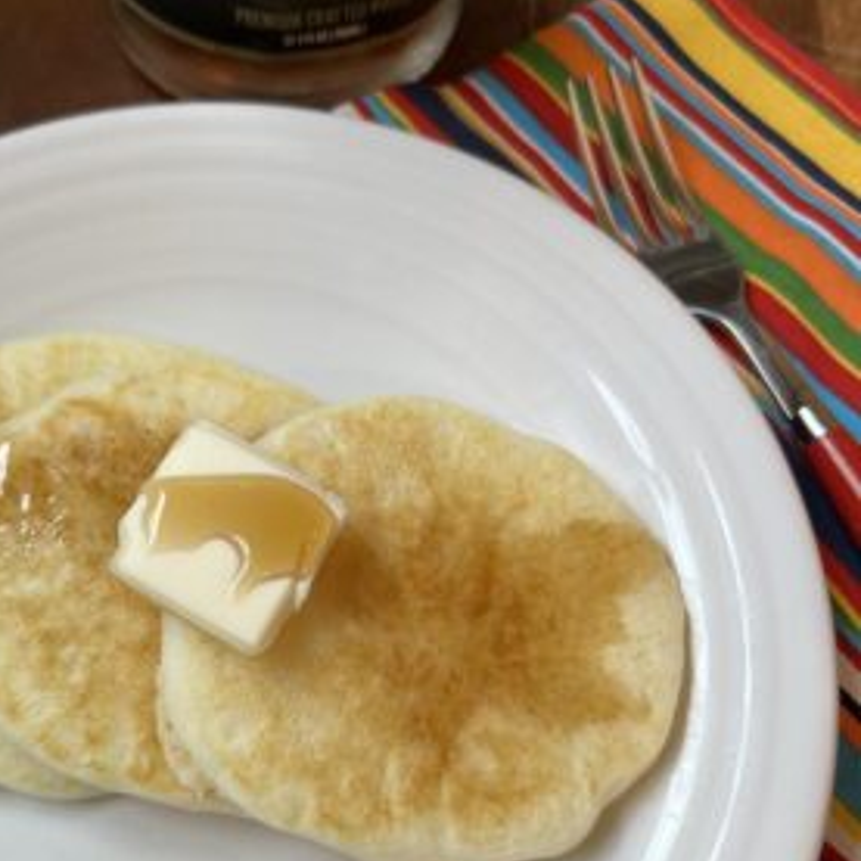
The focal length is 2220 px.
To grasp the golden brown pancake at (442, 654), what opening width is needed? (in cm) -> 10.4 centimetres.
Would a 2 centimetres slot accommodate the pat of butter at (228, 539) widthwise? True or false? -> False.
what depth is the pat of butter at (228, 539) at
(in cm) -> 44.4 centimetres.
